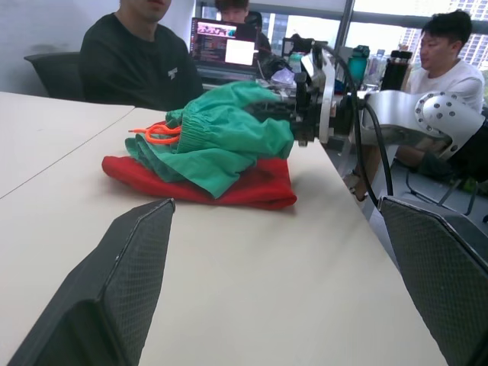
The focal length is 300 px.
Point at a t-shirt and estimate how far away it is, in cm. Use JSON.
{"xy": [126, 69], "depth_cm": 88.3}
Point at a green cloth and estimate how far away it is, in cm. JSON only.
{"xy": [223, 140], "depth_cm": 34.2}
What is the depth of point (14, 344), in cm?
16.8
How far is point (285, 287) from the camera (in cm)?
23.4
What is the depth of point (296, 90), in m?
0.360
